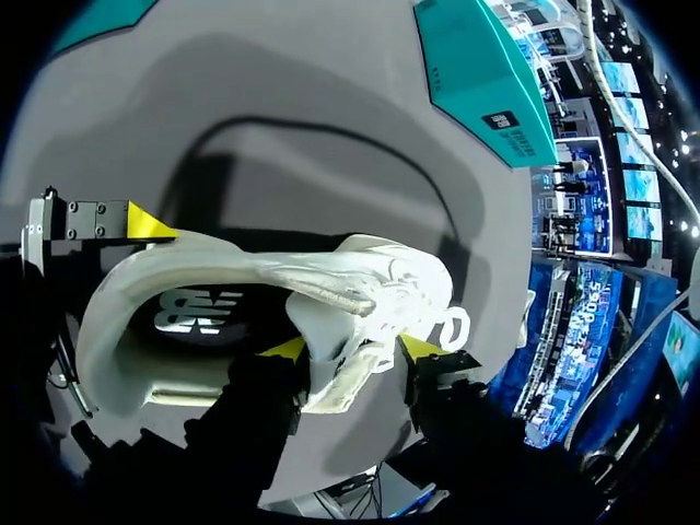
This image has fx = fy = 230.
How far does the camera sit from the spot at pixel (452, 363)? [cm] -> 7.9 cm
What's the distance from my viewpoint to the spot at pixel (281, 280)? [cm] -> 9.8 cm
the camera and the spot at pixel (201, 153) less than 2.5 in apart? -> no
